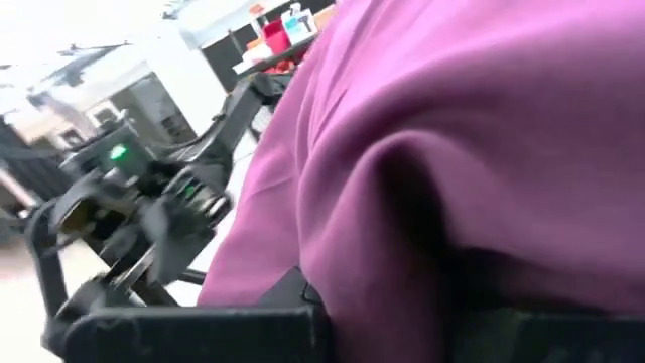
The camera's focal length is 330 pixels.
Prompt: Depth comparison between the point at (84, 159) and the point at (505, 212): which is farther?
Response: The point at (84, 159).

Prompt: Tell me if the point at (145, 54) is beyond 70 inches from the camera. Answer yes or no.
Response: Yes.

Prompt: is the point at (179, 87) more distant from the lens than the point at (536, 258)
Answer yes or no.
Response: Yes.

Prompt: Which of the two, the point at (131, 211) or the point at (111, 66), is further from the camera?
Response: The point at (111, 66).

